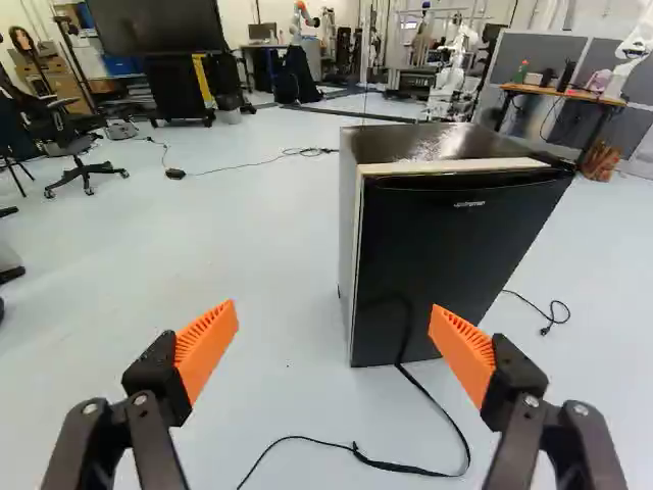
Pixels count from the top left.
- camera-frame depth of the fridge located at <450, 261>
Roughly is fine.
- 64 cm
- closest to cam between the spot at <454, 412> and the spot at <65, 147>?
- The spot at <454, 412>
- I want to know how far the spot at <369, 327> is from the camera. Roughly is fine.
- 80 cm
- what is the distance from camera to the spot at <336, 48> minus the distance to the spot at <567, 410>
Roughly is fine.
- 588 cm
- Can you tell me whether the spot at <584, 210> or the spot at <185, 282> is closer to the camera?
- The spot at <185, 282>
